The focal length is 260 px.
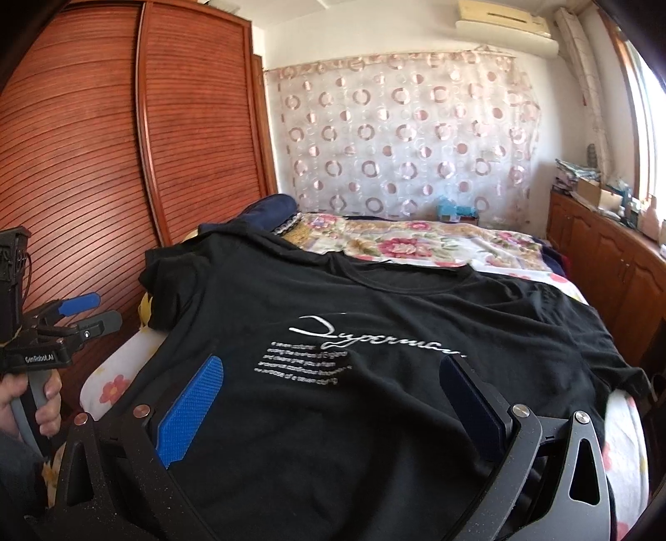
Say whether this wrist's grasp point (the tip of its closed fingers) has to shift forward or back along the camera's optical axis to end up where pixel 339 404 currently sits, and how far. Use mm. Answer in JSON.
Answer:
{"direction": "forward", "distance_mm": 63}

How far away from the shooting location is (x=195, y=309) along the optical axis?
0.301 metres

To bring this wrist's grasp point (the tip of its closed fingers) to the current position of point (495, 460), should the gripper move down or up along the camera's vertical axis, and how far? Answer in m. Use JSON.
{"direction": "down", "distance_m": 0.019}

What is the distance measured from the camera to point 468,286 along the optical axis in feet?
1.052

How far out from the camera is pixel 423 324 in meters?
0.272

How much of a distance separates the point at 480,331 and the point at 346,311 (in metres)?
0.159

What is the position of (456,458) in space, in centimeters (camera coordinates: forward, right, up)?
(12.7, 8.3, -11.4)

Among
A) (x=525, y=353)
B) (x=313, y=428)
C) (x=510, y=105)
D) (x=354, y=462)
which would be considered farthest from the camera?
(x=510, y=105)

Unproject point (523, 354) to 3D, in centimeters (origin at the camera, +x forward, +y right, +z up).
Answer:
(20.6, 19.7, -7.1)

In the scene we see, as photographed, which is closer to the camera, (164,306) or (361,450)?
(361,450)

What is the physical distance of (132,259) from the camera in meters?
0.733

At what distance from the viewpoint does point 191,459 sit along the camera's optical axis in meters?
0.152

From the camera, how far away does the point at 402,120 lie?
1.651 meters

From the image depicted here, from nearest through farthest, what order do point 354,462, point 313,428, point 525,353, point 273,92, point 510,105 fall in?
point 354,462, point 313,428, point 525,353, point 510,105, point 273,92

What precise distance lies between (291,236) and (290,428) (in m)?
0.381

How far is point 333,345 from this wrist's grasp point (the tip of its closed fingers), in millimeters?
131

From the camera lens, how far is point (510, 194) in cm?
156.9

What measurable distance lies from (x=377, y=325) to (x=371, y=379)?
0.093 metres

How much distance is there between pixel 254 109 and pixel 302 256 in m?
1.218

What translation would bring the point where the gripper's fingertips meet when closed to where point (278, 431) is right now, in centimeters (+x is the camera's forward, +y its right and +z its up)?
(4.9, -4.3, -7.9)

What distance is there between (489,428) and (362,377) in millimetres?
141

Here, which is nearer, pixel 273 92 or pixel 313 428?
pixel 313 428

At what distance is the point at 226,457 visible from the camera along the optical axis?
158mm

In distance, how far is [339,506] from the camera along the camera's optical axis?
119mm

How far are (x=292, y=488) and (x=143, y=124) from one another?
42.08 inches

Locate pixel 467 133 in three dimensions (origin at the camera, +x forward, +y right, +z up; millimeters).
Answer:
(1509, 1029, 1141)

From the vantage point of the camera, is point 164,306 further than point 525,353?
Yes
